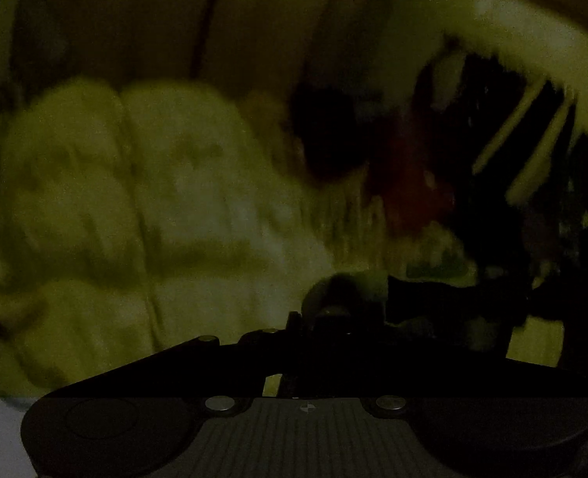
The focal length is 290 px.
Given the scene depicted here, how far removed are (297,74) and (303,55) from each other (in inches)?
5.91

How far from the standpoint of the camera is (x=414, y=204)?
66.3 centimetres

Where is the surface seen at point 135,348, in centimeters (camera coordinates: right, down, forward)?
(-20.8, 13.9, 32.1)

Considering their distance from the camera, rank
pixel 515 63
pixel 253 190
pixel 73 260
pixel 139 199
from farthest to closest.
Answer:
pixel 515 63, pixel 253 190, pixel 139 199, pixel 73 260

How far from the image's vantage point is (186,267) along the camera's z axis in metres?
0.439

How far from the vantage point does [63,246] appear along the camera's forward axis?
32.5 centimetres

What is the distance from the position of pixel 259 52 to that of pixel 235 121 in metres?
1.272

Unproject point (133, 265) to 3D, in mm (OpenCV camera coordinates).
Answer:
(-248, 39, 401)

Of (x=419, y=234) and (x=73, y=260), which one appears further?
(x=419, y=234)

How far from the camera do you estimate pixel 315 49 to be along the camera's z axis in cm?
176.0

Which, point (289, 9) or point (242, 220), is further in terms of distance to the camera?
point (289, 9)

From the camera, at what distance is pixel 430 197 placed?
0.666 meters

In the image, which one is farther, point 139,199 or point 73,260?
point 139,199

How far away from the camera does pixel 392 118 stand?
2.486 feet

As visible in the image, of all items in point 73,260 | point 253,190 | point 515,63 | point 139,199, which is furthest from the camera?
point 515,63

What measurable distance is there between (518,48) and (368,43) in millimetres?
1197

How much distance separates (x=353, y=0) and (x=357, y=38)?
333mm

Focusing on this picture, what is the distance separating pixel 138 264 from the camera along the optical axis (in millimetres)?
408

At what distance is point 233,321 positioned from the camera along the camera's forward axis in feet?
1.246

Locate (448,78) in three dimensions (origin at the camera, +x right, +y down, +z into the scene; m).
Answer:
(1.111, -1.194, 1.695)

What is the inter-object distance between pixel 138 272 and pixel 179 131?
338 mm

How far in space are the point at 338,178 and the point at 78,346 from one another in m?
0.687

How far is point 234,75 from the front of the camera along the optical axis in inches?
64.49
